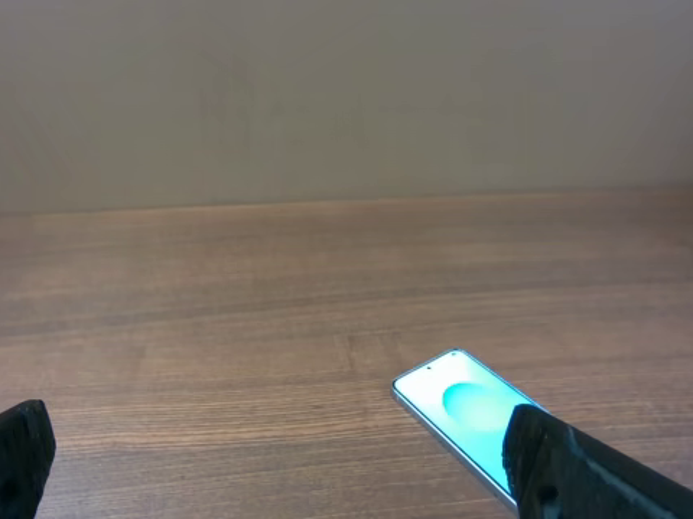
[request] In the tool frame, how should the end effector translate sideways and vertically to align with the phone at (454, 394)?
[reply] right by 0.113 meters, then down by 0.147 meters
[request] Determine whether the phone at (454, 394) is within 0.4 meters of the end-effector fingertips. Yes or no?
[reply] yes
